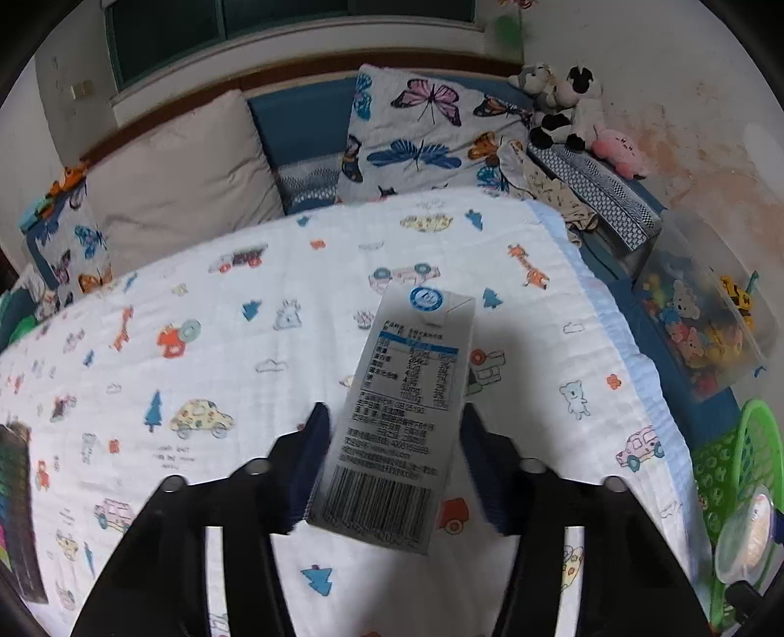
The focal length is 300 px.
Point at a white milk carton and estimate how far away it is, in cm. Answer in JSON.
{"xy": [382, 485], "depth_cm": 8.6}
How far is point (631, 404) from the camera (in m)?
0.159
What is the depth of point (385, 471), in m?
0.088
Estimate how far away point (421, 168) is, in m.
0.746
